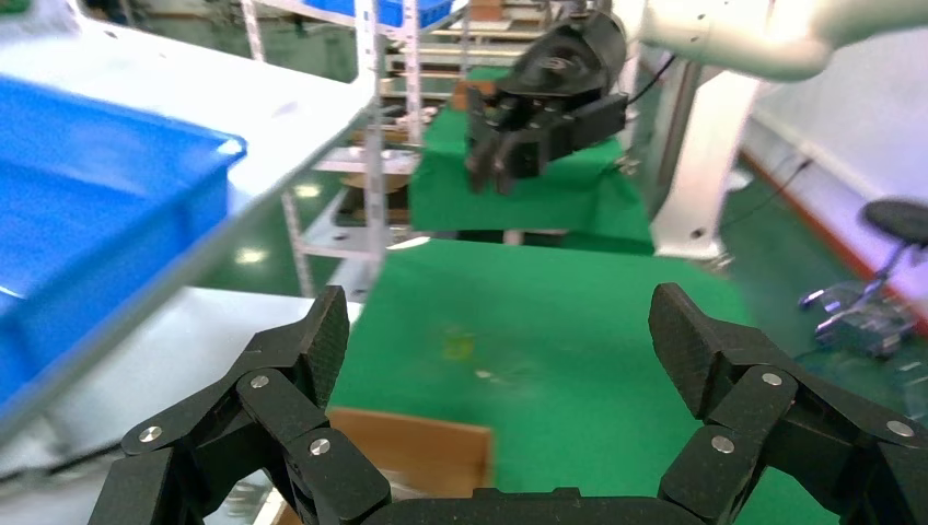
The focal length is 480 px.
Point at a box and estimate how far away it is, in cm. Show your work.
Location: (436, 451)
Edges: (405, 484), (415, 418)
Apparent size = √((415 − 405)² + (484 − 418)²) = 67 px
Real size ≈ 6.9 cm
Distance = focal length × real size / apparent size = 480 × 6.9 / 67 = 49.4 cm
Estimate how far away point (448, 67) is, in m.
2.701
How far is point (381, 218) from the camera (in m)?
0.861
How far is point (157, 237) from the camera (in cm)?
29.2
